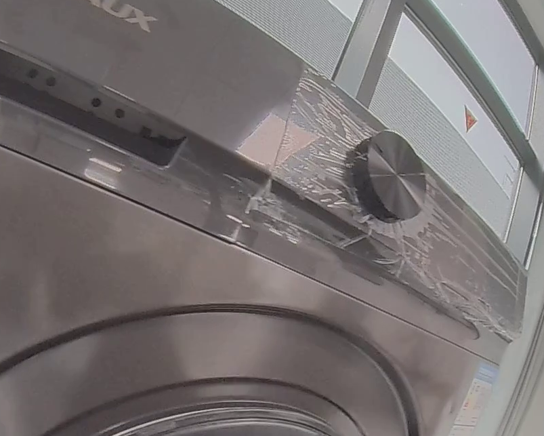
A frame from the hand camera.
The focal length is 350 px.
<question>closer to camera: point (120, 51) or point (390, 88)?</question>
<answer>Point (120, 51).</answer>
<question>For my depth test, please say which of point (85, 30) and point (173, 335) is the farther object.</question>
<answer>Point (173, 335).</answer>
<question>Guess how far point (280, 361) is from the lens.</question>
<answer>8.3 in.</answer>
<question>Give the 3D distance separating point (390, 88) and point (211, 259).</question>
<answer>51.5 in.</answer>
